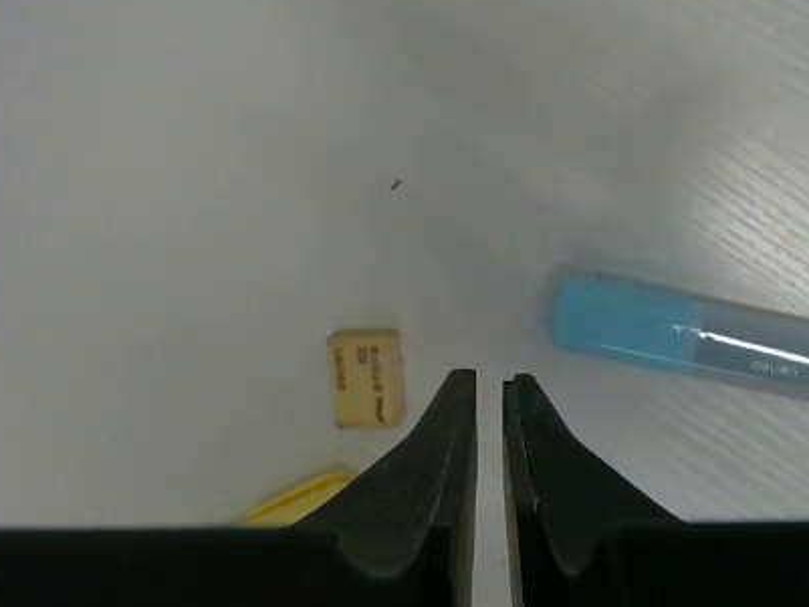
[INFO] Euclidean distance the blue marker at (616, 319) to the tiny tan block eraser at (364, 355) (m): 0.08
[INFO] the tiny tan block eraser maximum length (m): 0.03
